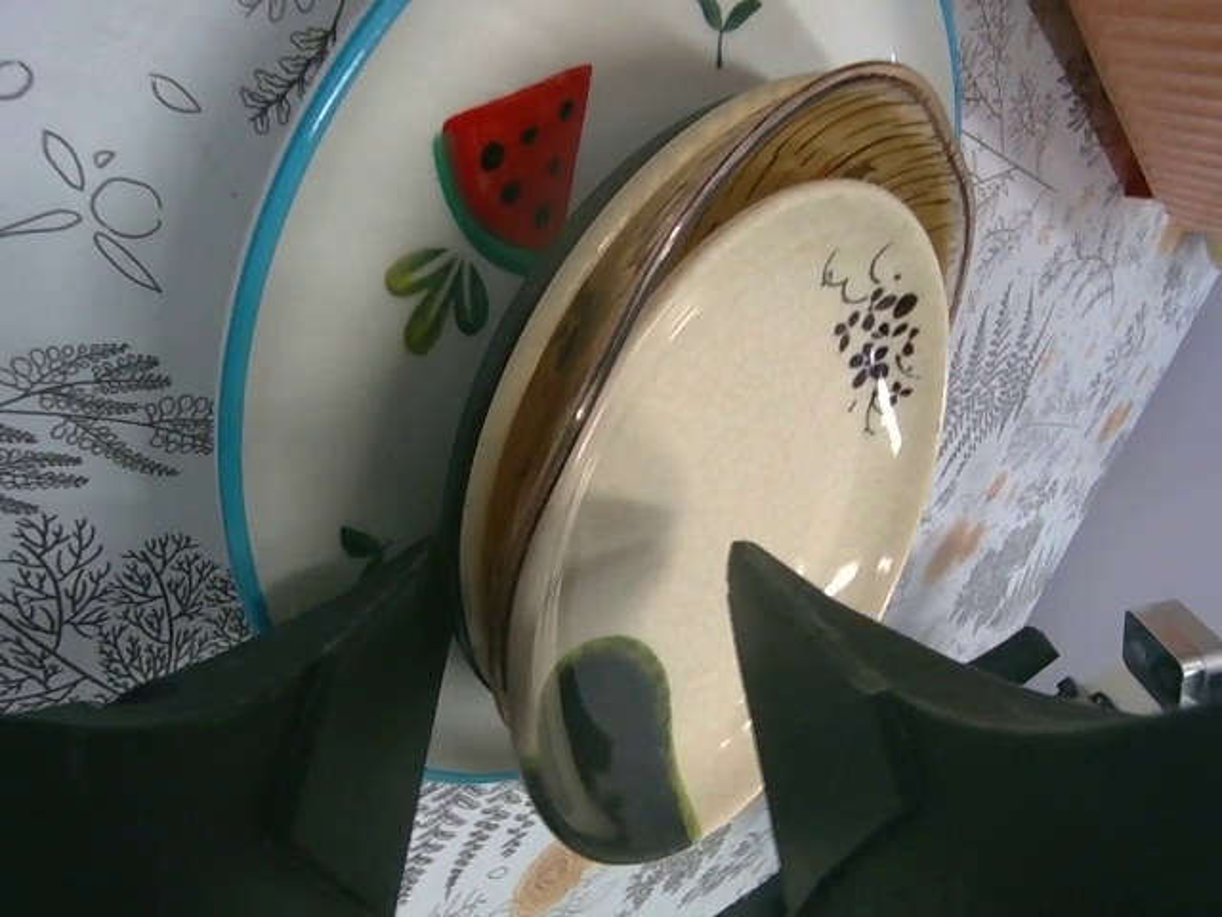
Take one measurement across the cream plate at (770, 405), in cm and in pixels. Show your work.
Actual span: about 13.9 cm
Edge pixels: (574, 847), (890, 196)
Span in the image = sqrt((890 - 574)^2 + (847 - 196)^2) = 724 px
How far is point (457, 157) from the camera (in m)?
0.118
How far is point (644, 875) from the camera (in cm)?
32.8
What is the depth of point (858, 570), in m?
0.217
